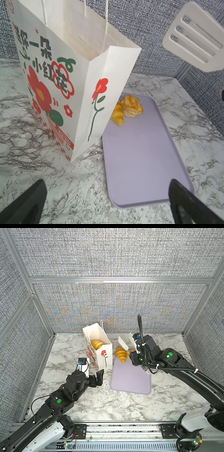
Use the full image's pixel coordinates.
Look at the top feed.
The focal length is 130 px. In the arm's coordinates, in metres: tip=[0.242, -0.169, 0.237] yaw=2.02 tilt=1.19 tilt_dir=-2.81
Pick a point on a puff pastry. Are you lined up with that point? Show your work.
Puff pastry: at (132, 106)
Where the gripper would land, going straight down: (72, 214)
Gap right in the image ≈ 0.160 m
Gap up in the image ≈ 0.293 m
Image right, in the arm's axes = (cos(yaw), sin(yaw)) = (cos(2.02), sin(2.02)) = (-0.434, 0.901)
Image up, in the arm's axes = (-sin(yaw), cos(yaw)) = (-0.901, -0.434)
Move = gap right · image right + gap up · image up = 0.160 · (-0.434, 0.901) + 0.293 · (-0.901, -0.434) = (-0.333, 0.017) m
Target = tip + move = (0.242, -0.169) + (-0.333, 0.017) = (-0.091, -0.152) m
Length of the move = √((-0.333)² + 0.017²) = 0.333 m
Lined up (within 0.02 m)? 0.333 ≥ 0.02, so no
